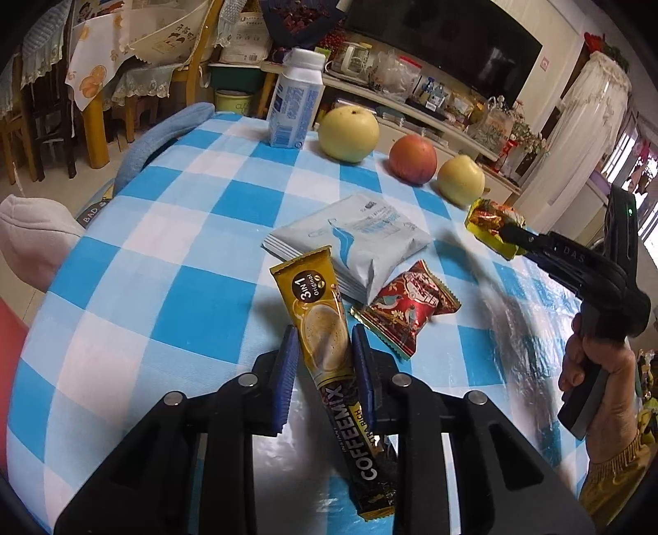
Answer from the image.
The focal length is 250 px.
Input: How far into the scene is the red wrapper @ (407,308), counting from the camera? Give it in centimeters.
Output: The distance between the camera and the red wrapper @ (407,308) comes out to 16.2 centimetres.
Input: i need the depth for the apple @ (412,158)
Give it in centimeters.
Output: From the viewpoint of this photo, the apple @ (412,158) is 31.3 centimetres away.
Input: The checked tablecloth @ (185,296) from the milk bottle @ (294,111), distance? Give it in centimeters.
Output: A string stretched from the checked tablecloth @ (185,296) to the milk bottle @ (294,111) would measure 24.7 centimetres.
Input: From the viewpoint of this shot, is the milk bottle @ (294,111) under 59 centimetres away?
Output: Yes.
